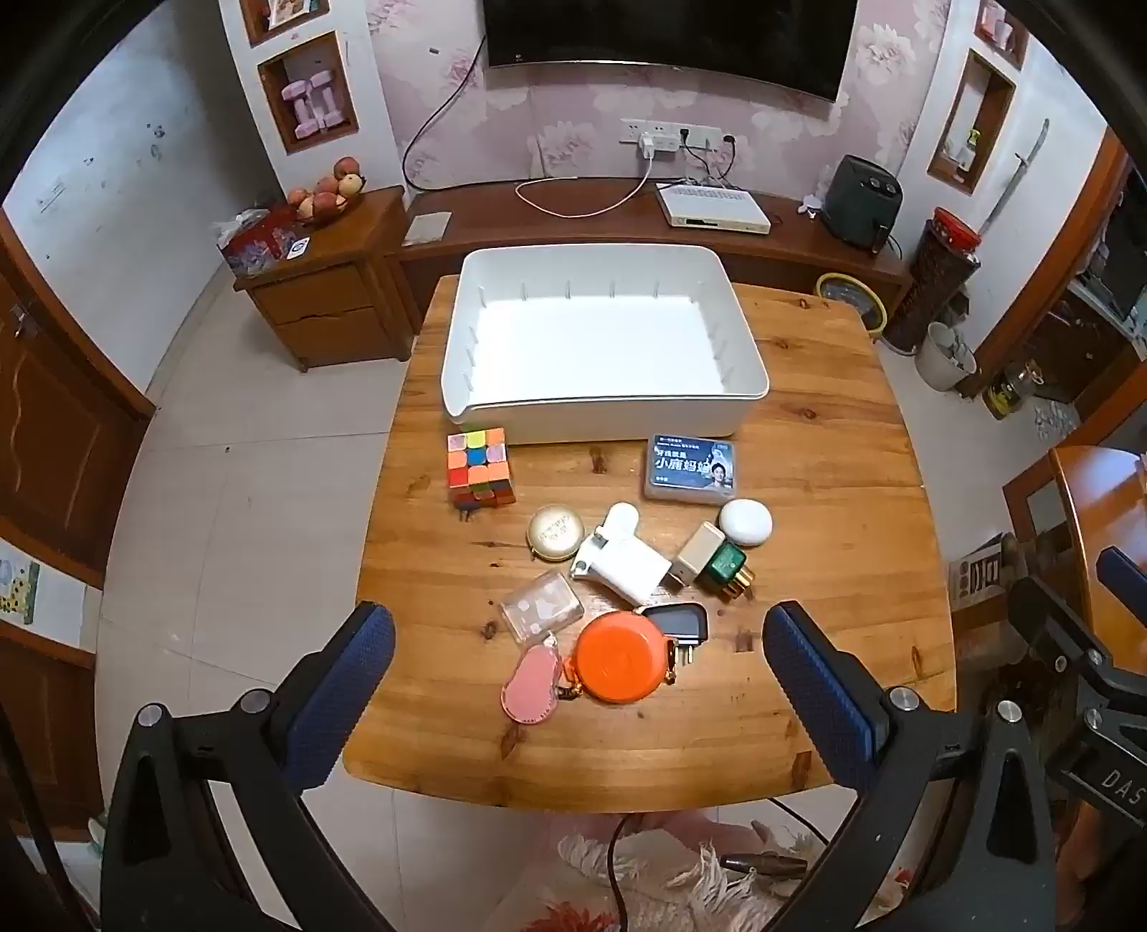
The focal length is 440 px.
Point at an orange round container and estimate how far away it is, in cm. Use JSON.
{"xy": [619, 652], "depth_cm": 34.7}
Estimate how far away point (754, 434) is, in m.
0.48
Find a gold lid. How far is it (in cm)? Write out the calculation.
Location: (555, 532)
Endpoints: (534, 553), (575, 512)
Apparent size = √((575 − 534)² + (553 − 512)²) = 58 px
Physical size ≈ 5.4 cm
Depth = focal length × physical size ÷ apparent size = 440 × 5.4 ÷ 58 = 41.0 cm
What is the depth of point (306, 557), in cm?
109.2
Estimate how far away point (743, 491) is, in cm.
44.6
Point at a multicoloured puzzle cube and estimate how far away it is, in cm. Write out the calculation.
Location: (475, 457)
Endpoints: (471, 432), (483, 506)
Apparent size = √((483 − 471)² + (506 − 432)²) = 75 px
Physical size ≈ 7.3 cm
Depth = focal length × physical size ÷ apparent size = 440 × 7.3 ÷ 75 = 42.8 cm
